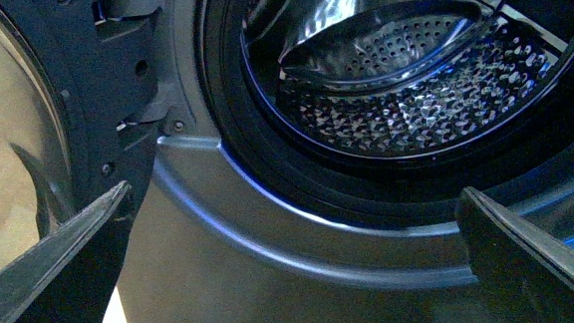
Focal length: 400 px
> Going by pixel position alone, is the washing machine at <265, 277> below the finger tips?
Yes.
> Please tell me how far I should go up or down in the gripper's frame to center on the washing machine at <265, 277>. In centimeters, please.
Down: 30.5 cm.
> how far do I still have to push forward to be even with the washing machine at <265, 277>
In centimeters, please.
About 22.1 cm.
